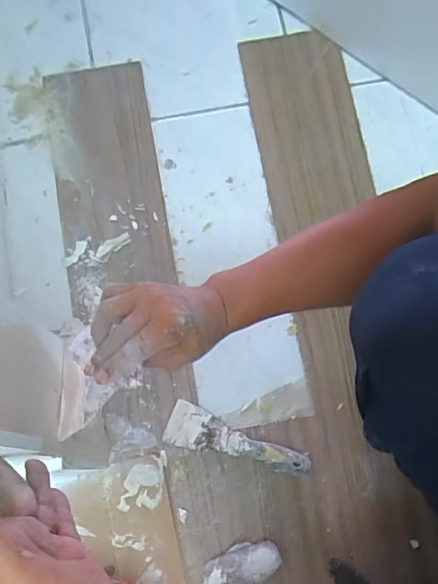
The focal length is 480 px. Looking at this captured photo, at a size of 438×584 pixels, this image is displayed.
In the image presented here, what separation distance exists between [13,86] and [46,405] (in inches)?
21.89

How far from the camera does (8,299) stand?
672 mm

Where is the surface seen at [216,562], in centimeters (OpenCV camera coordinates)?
(-0.4, 34.1, 54.8)

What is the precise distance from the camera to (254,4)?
844 mm

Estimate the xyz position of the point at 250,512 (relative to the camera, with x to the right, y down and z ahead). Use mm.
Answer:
(41, 288, 578)

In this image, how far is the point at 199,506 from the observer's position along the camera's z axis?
581 millimetres

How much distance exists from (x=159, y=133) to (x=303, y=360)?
0.400m

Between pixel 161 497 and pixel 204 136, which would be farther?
pixel 204 136

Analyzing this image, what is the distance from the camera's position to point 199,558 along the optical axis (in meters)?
0.557

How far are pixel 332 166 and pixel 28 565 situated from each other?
675 millimetres

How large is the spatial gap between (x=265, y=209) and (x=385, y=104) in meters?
0.249

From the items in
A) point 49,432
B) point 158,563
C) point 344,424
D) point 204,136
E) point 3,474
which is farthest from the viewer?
point 204,136

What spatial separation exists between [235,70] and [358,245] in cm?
45.7

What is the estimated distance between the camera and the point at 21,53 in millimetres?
814

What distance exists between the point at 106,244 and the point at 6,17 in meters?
0.405

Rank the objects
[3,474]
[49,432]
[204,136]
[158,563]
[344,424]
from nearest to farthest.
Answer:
[3,474]
[49,432]
[158,563]
[344,424]
[204,136]

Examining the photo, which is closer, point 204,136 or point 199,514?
point 199,514

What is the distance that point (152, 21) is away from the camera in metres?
0.823

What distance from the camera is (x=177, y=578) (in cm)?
54.7

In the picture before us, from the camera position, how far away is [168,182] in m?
0.749

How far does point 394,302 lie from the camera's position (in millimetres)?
308

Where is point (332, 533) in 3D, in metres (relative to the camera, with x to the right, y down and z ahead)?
(0.146, 0.311, 0.567)

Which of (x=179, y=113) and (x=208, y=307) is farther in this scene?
(x=179, y=113)
